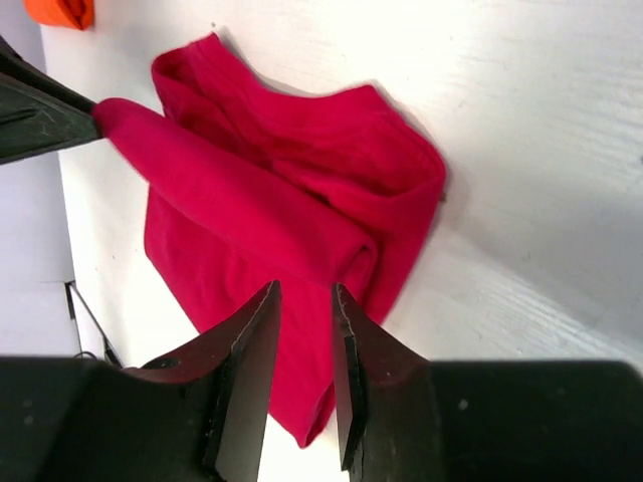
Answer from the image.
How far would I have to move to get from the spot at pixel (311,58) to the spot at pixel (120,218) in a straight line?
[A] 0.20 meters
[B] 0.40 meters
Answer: B
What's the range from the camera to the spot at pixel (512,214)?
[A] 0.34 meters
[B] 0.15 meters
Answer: B
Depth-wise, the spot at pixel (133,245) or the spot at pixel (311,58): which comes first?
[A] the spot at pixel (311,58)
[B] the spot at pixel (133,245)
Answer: A
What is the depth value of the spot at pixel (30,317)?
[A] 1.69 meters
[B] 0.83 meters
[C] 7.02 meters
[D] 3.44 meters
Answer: B
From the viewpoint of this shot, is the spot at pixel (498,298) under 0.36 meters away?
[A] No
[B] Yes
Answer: B
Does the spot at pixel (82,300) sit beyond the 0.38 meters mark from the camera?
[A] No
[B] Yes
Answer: B
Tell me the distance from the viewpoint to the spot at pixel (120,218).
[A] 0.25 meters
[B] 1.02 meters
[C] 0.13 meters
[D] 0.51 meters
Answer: D
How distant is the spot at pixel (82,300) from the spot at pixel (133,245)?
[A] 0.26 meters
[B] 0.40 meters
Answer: B
